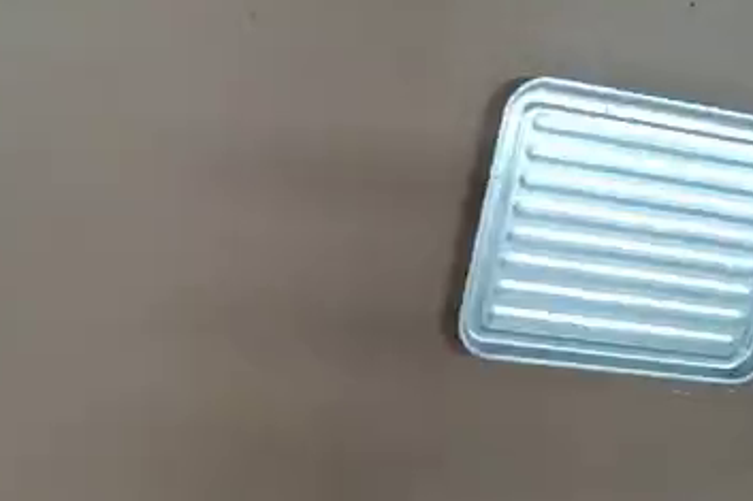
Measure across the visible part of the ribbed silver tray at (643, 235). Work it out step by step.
Actual span ≈ 19.8 cm
Opposite edges: (621, 368), (673, 101)
Span in pixels = √((673 - 621)² + (368 - 101)²) = 272 px
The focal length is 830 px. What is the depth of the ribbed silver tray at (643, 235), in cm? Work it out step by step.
Depth = focal length · actual span / span in pixels = 830 · 19.8 / 272 = 60.4 cm
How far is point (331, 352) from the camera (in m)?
0.60
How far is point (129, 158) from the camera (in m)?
0.54
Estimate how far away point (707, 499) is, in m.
0.69
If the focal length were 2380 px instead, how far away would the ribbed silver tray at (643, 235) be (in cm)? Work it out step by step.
Depth = focal length · actual span / span in pixels = 2380 · 19.8 / 272 = 173.2 cm
